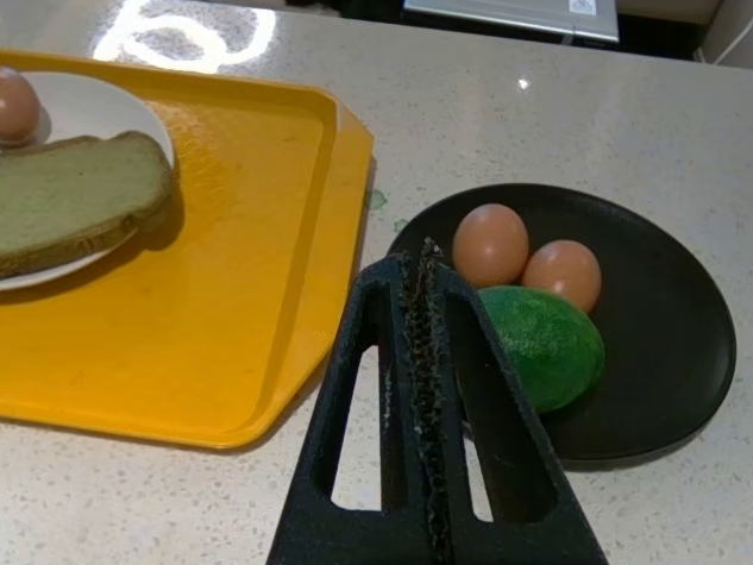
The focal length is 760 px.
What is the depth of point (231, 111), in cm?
55.6
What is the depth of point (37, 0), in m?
0.633
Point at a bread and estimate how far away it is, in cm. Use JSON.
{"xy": [44, 203], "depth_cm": 45.2}
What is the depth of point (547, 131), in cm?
56.3
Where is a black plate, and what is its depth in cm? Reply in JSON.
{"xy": [663, 313], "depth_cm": 44.9}
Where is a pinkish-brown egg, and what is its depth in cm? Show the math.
Pixel: (563, 271)
Endpoints: (533, 256), (602, 285)
Span in the image = sqrt((602 - 533)^2 + (285 - 256)^2) = 75 px
True span ≈ 4.0 cm
Distance from the camera = focal length * true span / span in the image = 760 * 4.0 / 75 = 40.5 cm
